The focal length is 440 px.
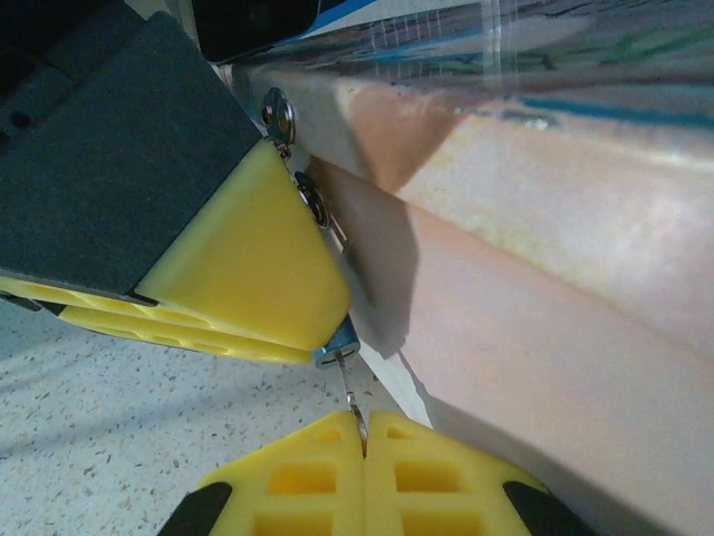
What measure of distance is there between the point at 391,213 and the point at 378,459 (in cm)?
4.1

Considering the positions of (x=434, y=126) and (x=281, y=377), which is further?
(x=281, y=377)

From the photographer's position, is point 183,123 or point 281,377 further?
point 281,377

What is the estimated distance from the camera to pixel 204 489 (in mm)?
62

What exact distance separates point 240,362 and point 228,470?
6.39 inches

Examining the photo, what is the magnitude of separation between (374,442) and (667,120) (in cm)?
6.3

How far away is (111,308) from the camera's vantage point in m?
0.08

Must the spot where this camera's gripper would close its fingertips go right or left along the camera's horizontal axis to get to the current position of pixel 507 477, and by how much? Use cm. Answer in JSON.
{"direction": "right", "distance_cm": 2.1}

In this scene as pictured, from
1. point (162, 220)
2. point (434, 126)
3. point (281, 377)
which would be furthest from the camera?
point (281, 377)

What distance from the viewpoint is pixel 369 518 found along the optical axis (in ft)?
0.18

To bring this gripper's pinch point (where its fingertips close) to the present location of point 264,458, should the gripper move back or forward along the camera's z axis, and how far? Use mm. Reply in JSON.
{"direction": "back", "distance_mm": 22}

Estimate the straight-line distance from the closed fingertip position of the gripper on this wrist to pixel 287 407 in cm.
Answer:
11.5

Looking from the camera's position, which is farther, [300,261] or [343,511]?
[300,261]

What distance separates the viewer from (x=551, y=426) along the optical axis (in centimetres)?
6.4

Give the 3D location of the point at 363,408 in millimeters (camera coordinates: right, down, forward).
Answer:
(2, 59, 189)

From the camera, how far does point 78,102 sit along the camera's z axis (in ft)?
0.24

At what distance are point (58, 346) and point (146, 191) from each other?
0.842ft

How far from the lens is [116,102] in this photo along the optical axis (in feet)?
0.24

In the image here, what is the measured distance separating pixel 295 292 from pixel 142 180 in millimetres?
33

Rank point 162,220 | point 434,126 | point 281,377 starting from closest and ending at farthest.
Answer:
1. point 434,126
2. point 162,220
3. point 281,377

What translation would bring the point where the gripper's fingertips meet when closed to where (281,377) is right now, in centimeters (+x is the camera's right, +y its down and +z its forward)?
(-3.9, 1.6, 11.8)

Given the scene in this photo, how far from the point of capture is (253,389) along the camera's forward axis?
0.692 ft

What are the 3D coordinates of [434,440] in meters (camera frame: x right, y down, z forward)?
(0.013, 0.029, 0.076)

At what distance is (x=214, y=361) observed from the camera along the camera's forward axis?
22.9 cm

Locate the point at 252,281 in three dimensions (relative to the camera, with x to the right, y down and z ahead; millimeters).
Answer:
(-19, 2, 79)

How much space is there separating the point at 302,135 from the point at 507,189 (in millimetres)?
57

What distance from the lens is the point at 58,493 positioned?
0.662 ft
